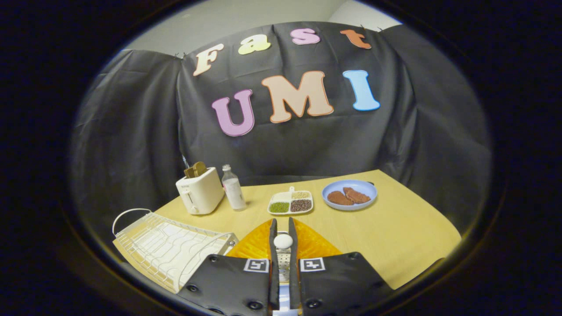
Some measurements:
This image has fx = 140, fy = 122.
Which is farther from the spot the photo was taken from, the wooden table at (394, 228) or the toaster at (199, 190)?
the toaster
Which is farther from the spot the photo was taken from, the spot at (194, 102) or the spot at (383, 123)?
the spot at (194, 102)
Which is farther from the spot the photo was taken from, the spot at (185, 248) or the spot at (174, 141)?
the spot at (174, 141)
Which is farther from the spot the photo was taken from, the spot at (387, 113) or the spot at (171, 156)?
the spot at (171, 156)
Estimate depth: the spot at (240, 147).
35.0 inches
